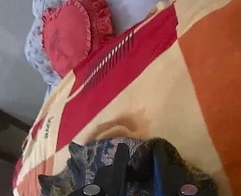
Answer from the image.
- What's the range from the camera to the spot at 105,57? No need to be exact. Reply in plain English.
- 404 mm.
- depth of the spot at 1,80 relative to the spot at 49,107, how much more
No need to be exact. Reply in plain English.
- 984 mm more distance.
- Estimate the distance from the camera to the spot at 104,85. No need to be exact. Reply in plain English.
- I'd estimate 346 mm.
- Check if the spot at 158,102 is closer to camera than the spot at 22,23. Yes or no?
- yes
- Is the spot at 235,148 less than 70 mm away from where the picture was taken? Yes or no?
- no
